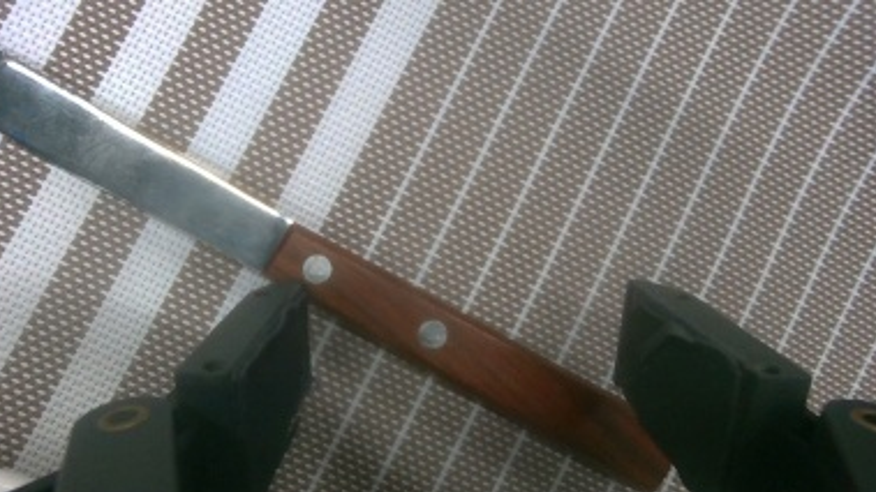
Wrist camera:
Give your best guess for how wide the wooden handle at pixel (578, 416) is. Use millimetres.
About 15 millimetres.
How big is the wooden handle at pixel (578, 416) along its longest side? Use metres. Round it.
About 0.09 metres, I think.
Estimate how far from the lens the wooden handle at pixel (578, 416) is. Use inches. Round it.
The depth is 5 inches.
